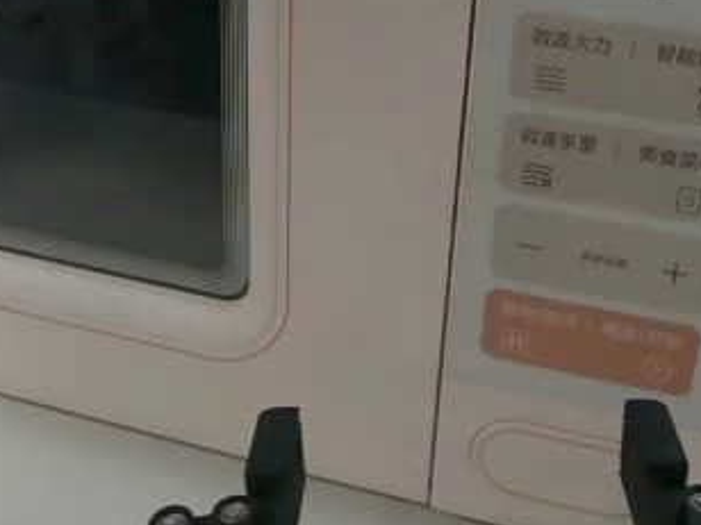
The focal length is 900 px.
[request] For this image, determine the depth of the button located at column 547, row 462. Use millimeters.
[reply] ~267 millimeters.
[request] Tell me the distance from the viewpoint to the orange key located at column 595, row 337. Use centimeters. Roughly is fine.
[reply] ~25 centimeters.
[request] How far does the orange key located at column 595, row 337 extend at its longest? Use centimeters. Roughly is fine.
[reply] ~6 centimeters.
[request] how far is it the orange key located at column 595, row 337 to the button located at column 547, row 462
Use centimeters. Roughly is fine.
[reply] ~5 centimeters.
